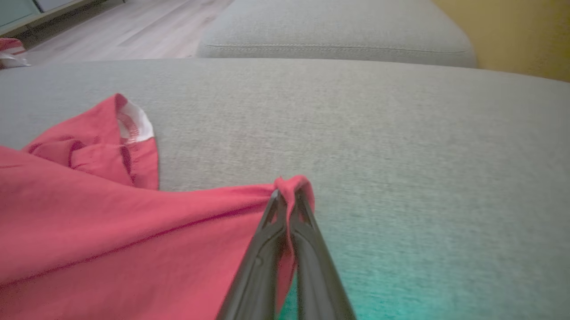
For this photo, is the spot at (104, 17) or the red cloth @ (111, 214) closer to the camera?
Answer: The red cloth @ (111, 214)
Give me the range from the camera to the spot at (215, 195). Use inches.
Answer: 4.2 in
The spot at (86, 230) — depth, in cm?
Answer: 9.5 cm
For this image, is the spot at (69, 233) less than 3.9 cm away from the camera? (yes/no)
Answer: No
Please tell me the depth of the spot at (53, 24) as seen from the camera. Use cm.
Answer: 182.0 cm
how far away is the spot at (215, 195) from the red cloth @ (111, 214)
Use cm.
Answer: 4.8 cm
